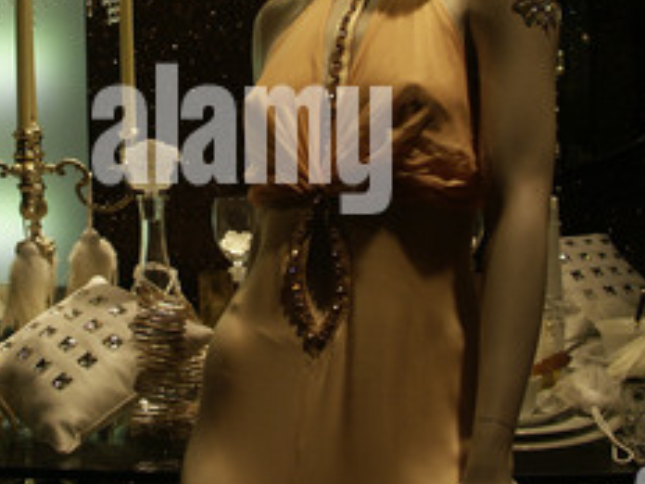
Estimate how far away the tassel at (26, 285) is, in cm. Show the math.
Edge pixels: (29, 239), (14, 331)
Actual size ≈ 17.4 cm
Apparent size = √((29 − 14)² + (331 − 239)²) = 93 px
Focal length ≈ 1100 px
Distance = focal length × actual size / apparent size = 1100 × 17.4 / 93 = 205.8 cm
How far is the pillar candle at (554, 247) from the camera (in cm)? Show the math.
Edge pixels: (554, 195), (554, 299)
Actual size ≈ 16.3 cm
Apparent size = 299 − 195 = 104 px
Distance = focal length × actual size / apparent size = 1100 × 16.3 / 104 = 172.4 cm
